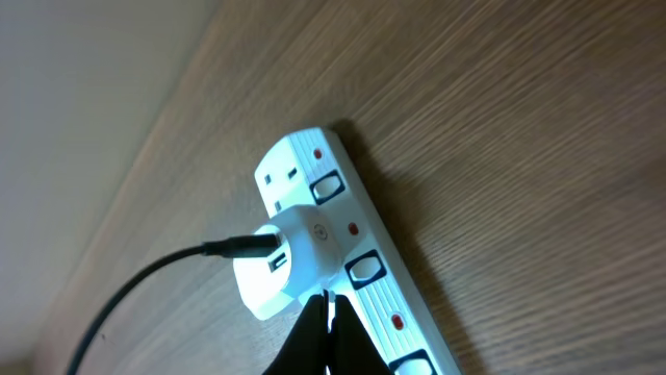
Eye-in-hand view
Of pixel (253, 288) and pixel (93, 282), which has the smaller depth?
pixel (253, 288)
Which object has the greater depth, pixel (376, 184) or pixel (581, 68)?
pixel (376, 184)
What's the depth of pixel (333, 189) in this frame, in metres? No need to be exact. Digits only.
0.20
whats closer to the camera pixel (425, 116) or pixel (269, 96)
pixel (425, 116)
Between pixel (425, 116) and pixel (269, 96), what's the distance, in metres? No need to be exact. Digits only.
0.15
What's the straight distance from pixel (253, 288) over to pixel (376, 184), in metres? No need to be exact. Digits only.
0.09
